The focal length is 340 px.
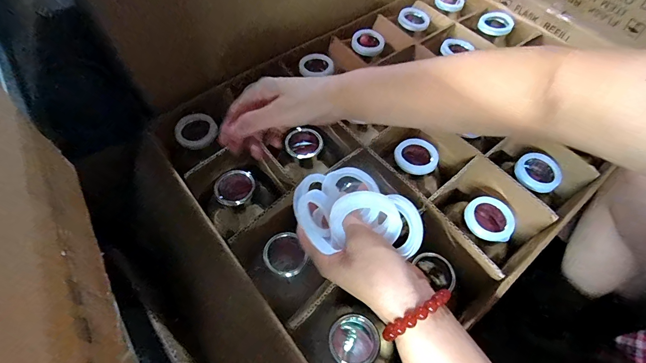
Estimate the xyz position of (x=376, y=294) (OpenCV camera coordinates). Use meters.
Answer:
(0.043, 0.089, 0.272)

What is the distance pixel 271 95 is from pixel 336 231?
0.156m

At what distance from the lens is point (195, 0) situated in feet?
1.524

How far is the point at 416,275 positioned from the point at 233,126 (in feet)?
0.743

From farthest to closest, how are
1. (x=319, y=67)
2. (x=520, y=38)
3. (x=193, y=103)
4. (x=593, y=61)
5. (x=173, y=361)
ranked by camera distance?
(x=520, y=38) > (x=319, y=67) > (x=193, y=103) > (x=173, y=361) > (x=593, y=61)

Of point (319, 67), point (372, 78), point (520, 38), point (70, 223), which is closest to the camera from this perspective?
point (70, 223)

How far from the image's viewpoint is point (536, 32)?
0.638 meters

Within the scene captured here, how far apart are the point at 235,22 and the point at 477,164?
0.408 m

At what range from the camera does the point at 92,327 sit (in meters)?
0.172

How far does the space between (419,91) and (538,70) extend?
102mm

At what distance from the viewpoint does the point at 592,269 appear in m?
0.541

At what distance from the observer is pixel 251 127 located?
0.341 m

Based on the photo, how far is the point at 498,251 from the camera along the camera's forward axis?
1.496 feet

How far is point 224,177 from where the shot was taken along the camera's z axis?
439 millimetres

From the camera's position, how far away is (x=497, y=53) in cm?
32.4

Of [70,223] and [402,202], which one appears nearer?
[70,223]

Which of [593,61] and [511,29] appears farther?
[511,29]

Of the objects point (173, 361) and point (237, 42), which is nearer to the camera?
point (173, 361)

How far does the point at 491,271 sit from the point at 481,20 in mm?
495

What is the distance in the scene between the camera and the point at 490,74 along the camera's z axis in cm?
31.9

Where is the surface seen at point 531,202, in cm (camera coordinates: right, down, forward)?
(26.7, 2.6, 44.0)

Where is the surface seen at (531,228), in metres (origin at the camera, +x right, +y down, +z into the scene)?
(0.280, 0.064, 0.461)

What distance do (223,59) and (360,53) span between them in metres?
0.237
